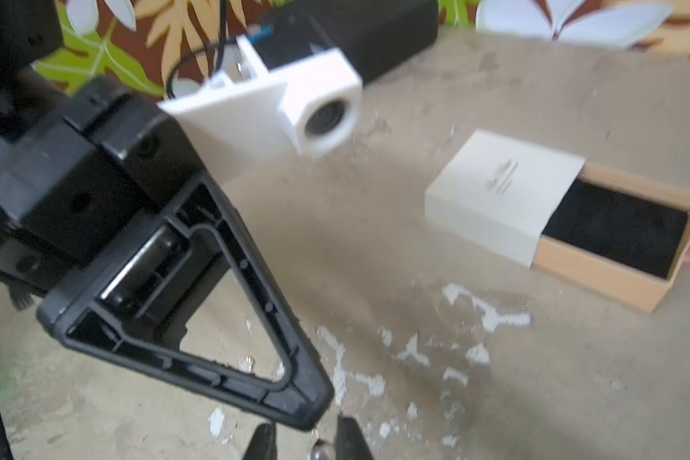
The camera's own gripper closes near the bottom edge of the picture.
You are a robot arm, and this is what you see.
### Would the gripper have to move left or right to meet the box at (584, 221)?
Right.

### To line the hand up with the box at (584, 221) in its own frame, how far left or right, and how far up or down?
Right: 210mm; down: 35mm.

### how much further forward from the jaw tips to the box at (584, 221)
197mm.

